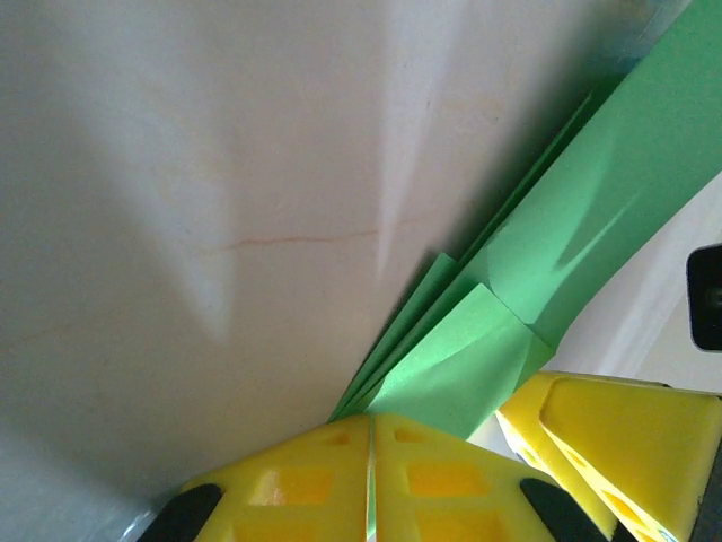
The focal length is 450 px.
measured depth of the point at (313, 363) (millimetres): 71
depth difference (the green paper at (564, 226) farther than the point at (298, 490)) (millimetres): 31
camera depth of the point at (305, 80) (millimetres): 49
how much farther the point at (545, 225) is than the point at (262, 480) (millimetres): 31
